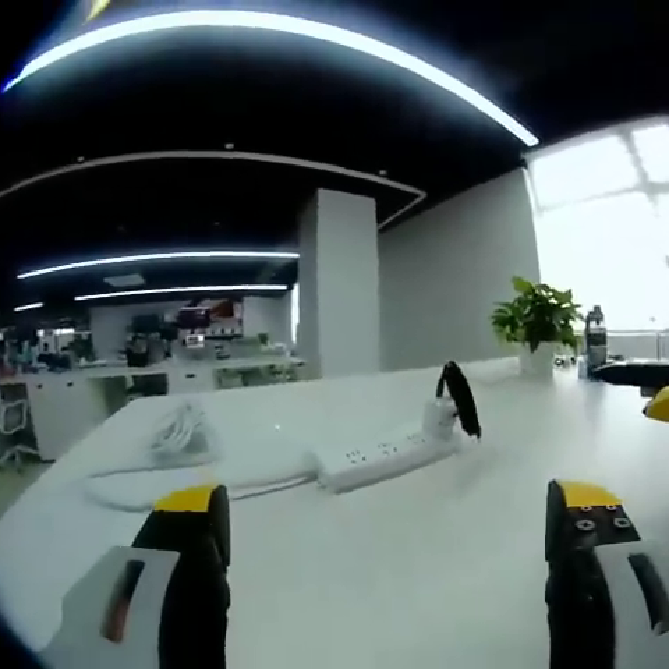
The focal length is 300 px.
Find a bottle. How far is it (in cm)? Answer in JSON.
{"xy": [597, 335], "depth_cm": 76.3}
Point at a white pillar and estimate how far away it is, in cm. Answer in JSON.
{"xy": [336, 223], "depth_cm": 294.1}
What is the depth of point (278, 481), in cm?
31.0
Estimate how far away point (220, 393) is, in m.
0.88
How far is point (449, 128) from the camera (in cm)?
209.4
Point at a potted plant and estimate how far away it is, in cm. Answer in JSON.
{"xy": [538, 319], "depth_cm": 91.6}
